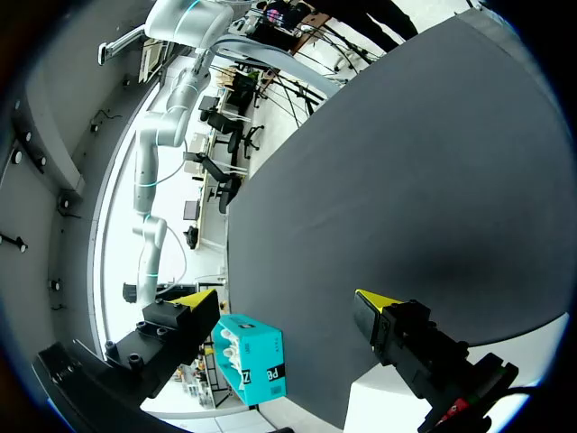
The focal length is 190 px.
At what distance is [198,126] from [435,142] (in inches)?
185.53

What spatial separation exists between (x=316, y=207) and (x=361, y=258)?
0.636ft

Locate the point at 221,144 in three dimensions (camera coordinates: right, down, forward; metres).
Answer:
(-1.468, -1.716, 3.861)

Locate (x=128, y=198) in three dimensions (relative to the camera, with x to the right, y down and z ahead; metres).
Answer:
(-2.862, -0.420, 2.547)

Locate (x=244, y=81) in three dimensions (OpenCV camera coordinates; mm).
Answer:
(-813, -2707, 2906)

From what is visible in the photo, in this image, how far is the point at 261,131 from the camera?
3.06m

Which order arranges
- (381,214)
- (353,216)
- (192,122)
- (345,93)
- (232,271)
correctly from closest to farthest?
1. (381,214)
2. (353,216)
3. (345,93)
4. (232,271)
5. (192,122)

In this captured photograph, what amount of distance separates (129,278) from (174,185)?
1.90m

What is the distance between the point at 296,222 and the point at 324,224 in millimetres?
123

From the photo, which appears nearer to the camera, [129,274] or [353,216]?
[353,216]

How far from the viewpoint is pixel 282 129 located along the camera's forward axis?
2408 millimetres

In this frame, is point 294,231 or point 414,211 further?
point 294,231

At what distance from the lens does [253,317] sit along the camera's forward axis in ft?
2.49

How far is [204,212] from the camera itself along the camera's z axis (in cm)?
323.3

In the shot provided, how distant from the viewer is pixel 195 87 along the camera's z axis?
0.56m

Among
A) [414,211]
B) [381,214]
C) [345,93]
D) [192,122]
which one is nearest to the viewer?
[414,211]

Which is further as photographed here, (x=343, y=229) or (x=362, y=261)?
(x=343, y=229)

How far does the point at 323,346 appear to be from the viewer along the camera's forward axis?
409mm

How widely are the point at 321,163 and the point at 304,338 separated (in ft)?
1.65

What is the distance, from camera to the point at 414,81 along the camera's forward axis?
0.863 feet

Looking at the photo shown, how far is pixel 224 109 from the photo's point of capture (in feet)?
13.32

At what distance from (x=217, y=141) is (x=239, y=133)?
2.121 ft

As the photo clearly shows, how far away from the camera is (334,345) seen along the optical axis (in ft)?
1.25
